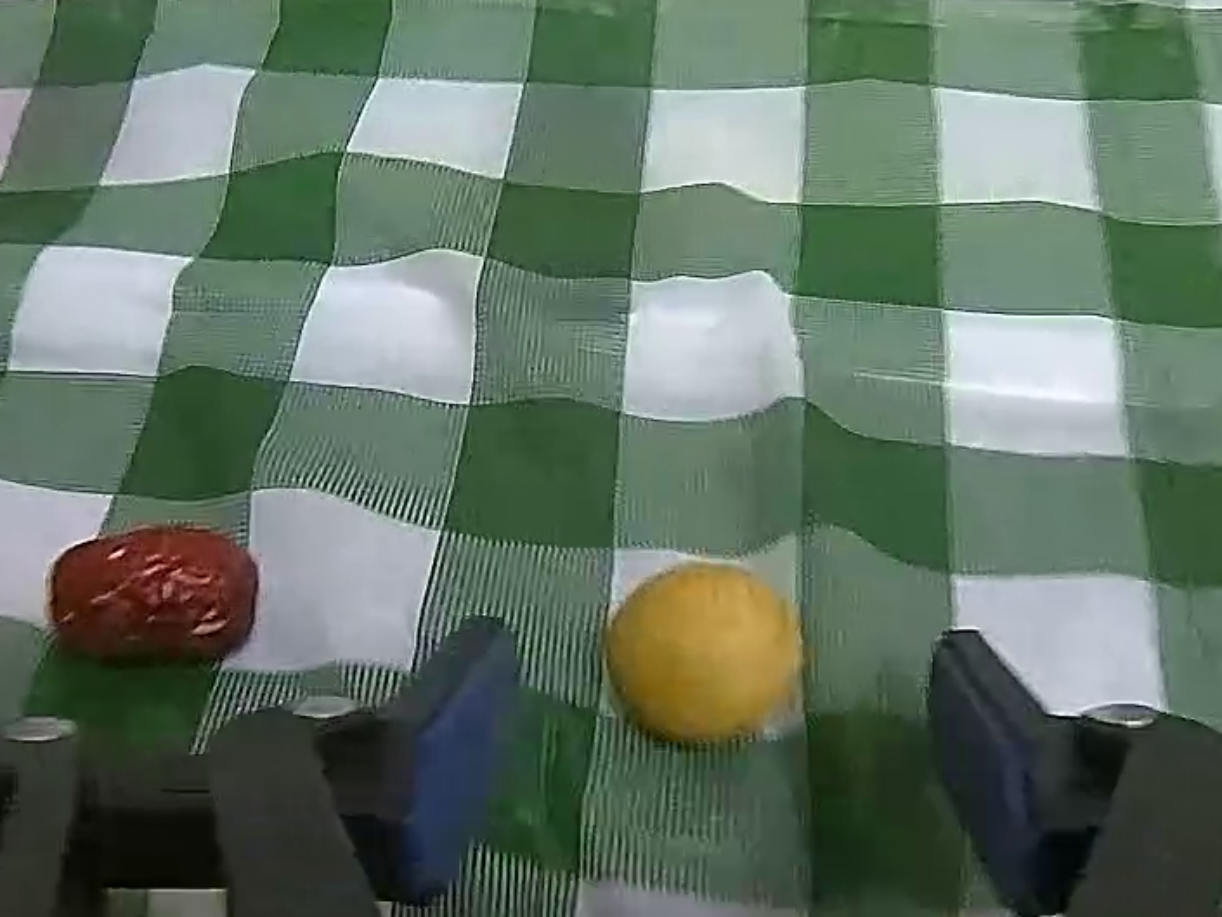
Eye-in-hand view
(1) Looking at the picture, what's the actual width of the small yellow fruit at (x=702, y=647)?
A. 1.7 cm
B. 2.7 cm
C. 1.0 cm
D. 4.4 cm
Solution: B
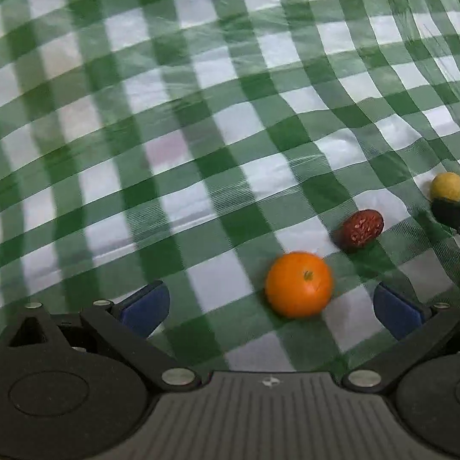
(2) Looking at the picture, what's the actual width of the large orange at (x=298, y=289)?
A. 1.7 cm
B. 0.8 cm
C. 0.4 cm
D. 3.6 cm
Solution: D
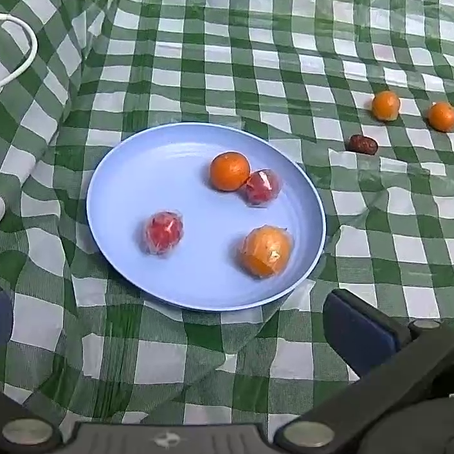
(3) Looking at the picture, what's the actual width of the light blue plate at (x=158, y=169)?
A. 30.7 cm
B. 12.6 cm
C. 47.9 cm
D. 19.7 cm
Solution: D
